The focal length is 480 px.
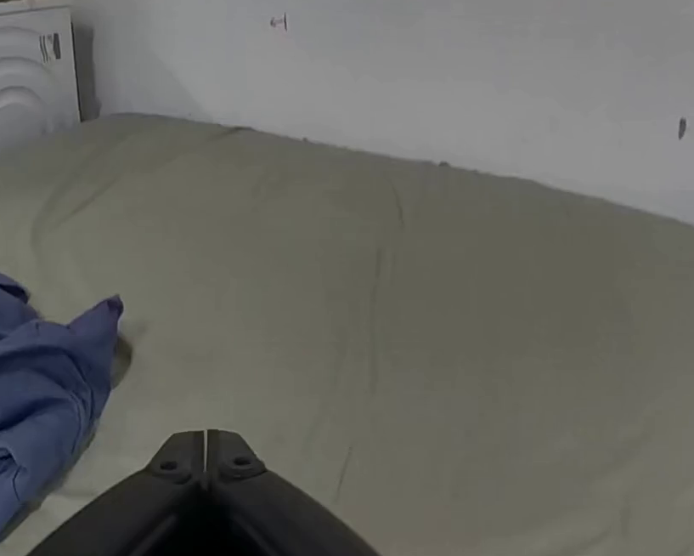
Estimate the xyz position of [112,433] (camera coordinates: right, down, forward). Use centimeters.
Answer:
(-17.2, 12.4, 32.8)

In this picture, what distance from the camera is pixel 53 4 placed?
0.971 meters

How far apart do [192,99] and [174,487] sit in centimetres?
131.4

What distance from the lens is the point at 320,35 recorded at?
1052mm

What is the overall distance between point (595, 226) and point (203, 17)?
3.406ft

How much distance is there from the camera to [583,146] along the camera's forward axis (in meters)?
1.006

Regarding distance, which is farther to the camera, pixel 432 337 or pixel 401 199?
pixel 401 199

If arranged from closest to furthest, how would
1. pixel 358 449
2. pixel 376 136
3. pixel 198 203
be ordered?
pixel 358 449, pixel 198 203, pixel 376 136

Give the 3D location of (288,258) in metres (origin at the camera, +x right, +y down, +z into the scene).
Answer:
(-0.071, -0.023, 0.586)

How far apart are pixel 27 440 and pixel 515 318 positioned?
19.41 inches

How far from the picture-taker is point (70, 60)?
109.6 centimetres

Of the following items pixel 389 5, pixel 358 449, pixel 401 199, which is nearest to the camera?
pixel 358 449

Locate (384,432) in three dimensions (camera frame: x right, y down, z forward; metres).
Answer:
(0.034, 0.122, 0.378)

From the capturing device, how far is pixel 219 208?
688mm

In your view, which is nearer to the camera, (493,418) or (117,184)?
(493,418)

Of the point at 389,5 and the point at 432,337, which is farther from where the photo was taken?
the point at 389,5

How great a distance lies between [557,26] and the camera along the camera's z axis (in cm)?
90.3

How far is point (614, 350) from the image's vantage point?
503 millimetres

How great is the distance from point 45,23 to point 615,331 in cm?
138.7

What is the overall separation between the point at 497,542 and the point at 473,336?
0.768 feet

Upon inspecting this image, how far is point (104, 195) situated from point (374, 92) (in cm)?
67.8

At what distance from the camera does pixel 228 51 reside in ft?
3.701

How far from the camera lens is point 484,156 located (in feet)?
3.549
